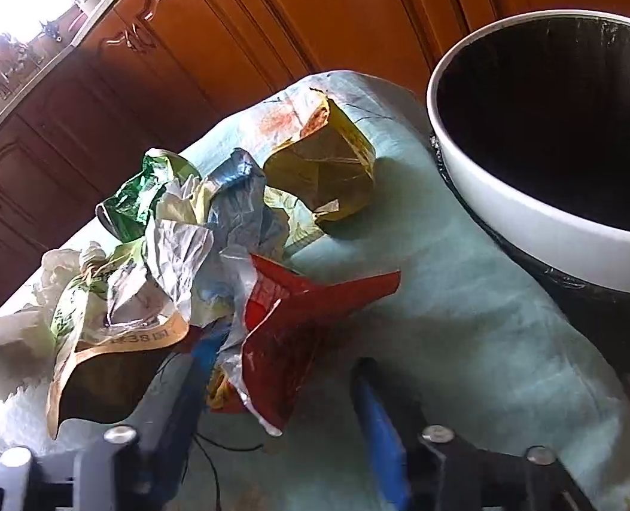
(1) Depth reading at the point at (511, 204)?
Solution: approximately 4.7 inches
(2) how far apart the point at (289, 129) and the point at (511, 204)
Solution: approximately 7.2 inches
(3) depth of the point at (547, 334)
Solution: approximately 4.2 inches
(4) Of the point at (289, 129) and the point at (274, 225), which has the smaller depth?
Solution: the point at (274, 225)
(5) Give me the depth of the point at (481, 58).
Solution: approximately 7.7 inches
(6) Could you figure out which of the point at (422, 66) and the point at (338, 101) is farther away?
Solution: the point at (422, 66)
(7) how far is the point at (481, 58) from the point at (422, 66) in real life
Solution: approximately 20.4 inches
